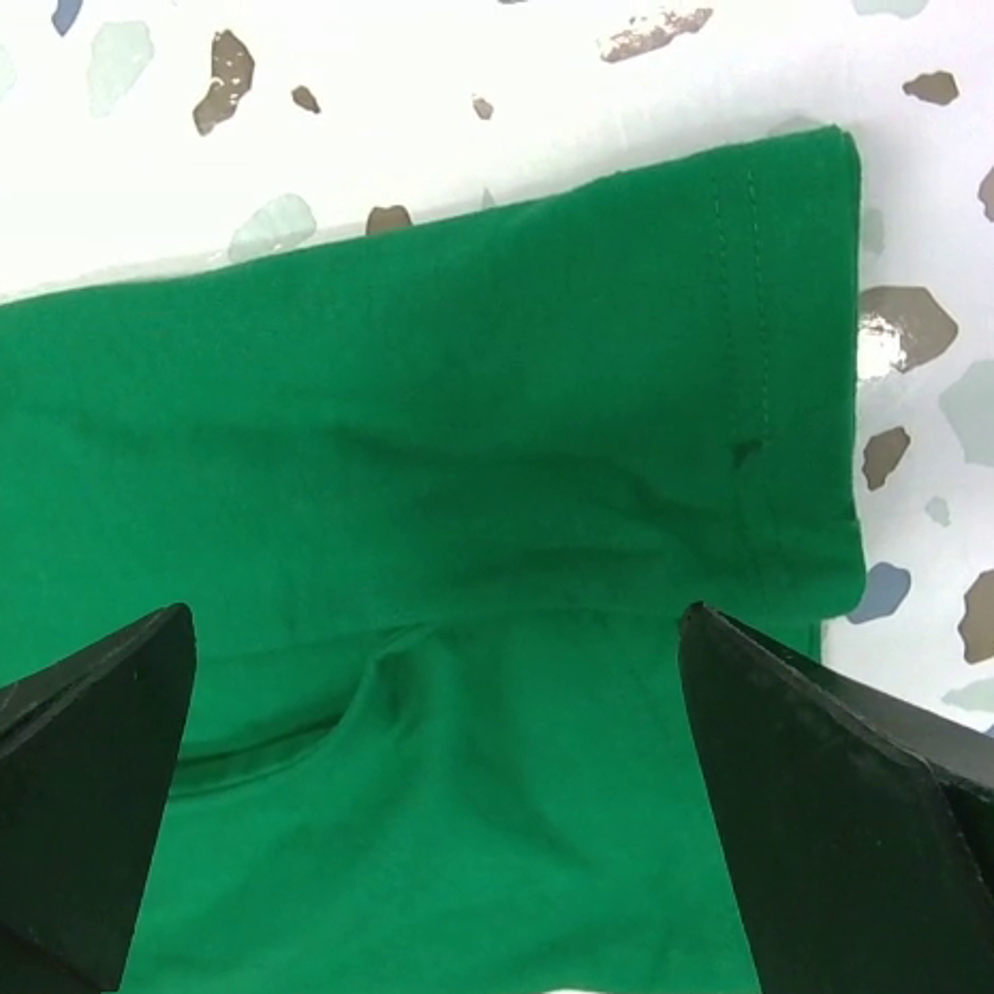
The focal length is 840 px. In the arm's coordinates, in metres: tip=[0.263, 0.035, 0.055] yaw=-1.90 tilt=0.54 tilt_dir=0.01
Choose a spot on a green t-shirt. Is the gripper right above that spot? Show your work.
Green t-shirt: at (437, 469)
Going straight down, the gripper lands at: (473, 539)
Gap right in the image ≈ -0.007 m
Gap up in the image ≈ 0.015 m
Image right, in the arm's axes = (cos(yaw), sin(yaw)) = (cos(-1.90), sin(-1.90)) = (-0.323, -0.946)
Image up, in the arm's axes = (-sin(yaw), cos(yaw)) = (0.946, -0.323)
Move = gap right * image right + gap up * image up = -0.007 * (-0.323, -0.946) + 0.015 * (0.946, -0.323) = (0.016, 0.002) m
Goal = tip + move = (0.263, 0.035) + (0.016, 0.002) = (0.279, 0.037) m
Distance to move = sqrt(0.016^2 + 0.002^2) = 0.016 m
Lined up (within 0.02 m)? 0.016 < 0.02, so yes
